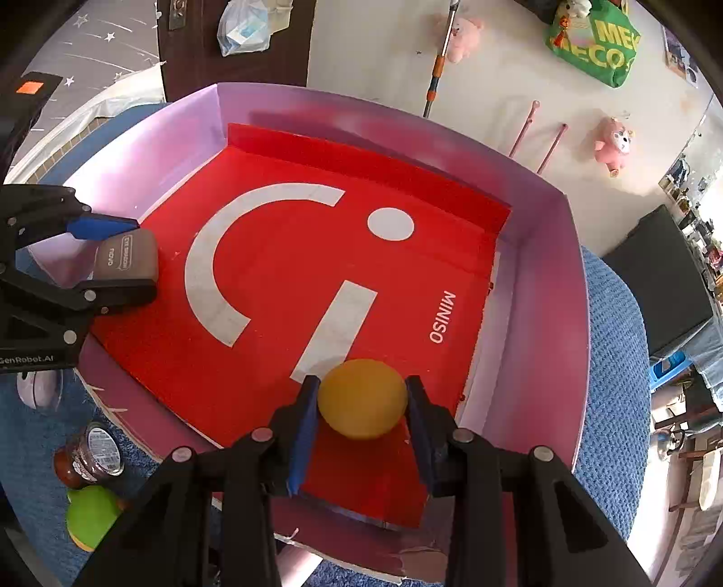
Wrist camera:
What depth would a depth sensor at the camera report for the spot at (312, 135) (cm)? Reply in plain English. 19.1cm, roughly.
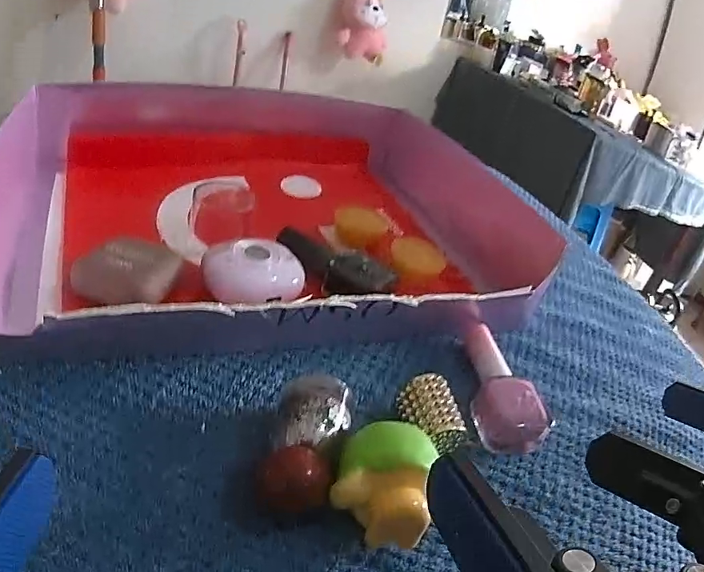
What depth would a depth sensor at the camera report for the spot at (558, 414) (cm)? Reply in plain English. 25.8cm, roughly.
